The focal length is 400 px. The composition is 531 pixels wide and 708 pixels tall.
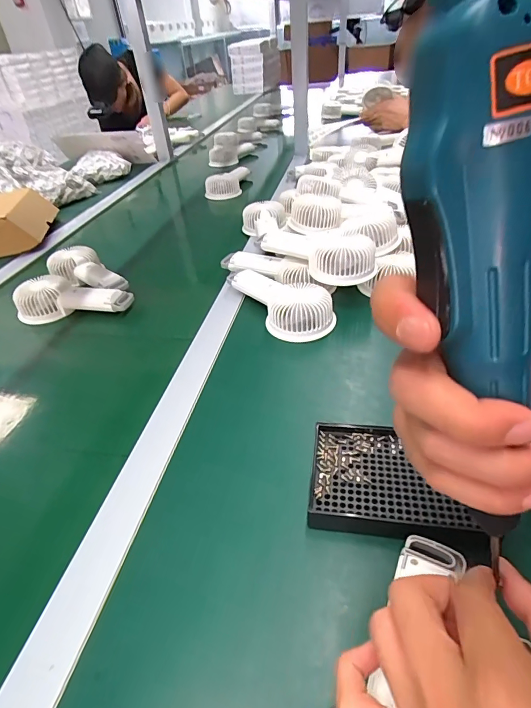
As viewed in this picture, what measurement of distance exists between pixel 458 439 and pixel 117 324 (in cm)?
50.9

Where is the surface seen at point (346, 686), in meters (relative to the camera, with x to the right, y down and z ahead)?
(0.038, 0.157, 0.187)

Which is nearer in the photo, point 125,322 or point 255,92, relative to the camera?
point 125,322

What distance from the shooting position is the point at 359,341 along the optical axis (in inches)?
19.33

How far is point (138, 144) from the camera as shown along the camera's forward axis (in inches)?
45.22

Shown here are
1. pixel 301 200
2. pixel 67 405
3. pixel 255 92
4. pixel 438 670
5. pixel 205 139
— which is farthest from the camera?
pixel 255 92

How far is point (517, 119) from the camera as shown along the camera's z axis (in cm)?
11.2

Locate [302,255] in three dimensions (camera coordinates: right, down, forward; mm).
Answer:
(51, -135, 544)

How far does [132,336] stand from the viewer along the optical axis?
54.8cm

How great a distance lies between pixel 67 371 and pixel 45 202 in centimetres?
56.1

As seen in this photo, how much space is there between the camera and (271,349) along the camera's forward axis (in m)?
0.493

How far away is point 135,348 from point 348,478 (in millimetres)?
335

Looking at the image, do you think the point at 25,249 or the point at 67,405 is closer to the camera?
the point at 67,405

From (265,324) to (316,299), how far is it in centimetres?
7.3

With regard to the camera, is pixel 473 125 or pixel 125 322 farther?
pixel 125 322

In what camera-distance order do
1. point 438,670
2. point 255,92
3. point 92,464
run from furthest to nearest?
point 255,92, point 92,464, point 438,670

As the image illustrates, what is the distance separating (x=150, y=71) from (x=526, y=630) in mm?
1364

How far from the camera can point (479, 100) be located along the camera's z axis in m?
0.111

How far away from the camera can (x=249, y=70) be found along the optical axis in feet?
6.733

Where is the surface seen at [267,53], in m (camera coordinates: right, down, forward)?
(0.011, -1.598, 2.108)

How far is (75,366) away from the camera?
1.693 ft

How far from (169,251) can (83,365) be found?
0.745 metres

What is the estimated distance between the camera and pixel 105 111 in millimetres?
1598
